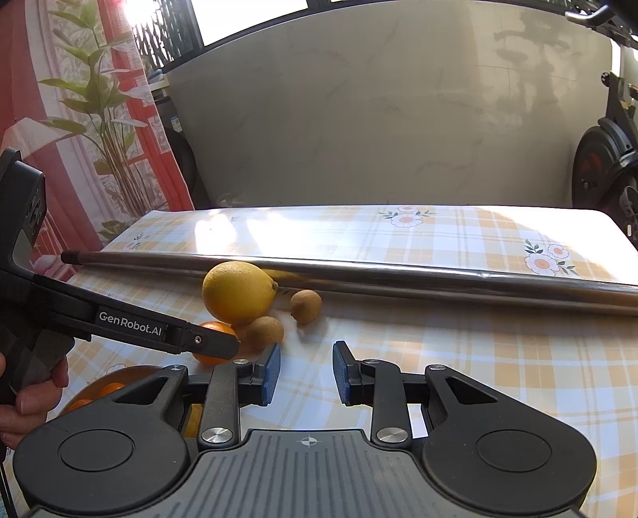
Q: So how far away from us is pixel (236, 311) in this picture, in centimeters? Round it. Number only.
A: 23
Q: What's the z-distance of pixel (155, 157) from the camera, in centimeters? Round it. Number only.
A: 90
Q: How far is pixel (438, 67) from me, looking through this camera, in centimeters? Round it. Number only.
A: 89
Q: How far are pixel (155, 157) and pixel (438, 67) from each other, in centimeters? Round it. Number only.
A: 114
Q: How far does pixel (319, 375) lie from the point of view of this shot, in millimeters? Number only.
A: 205
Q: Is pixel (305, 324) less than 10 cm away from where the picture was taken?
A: No
